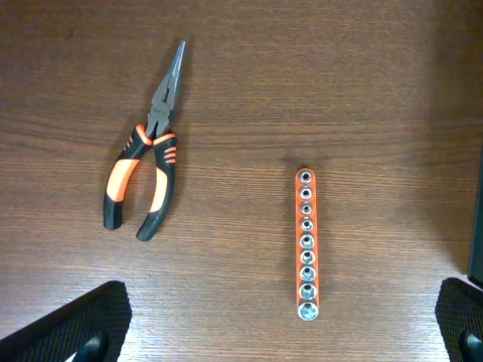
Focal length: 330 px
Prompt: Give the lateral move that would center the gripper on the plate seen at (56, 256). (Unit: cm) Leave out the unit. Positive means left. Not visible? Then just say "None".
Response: None

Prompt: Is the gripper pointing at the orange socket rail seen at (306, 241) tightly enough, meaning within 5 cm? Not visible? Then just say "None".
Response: no

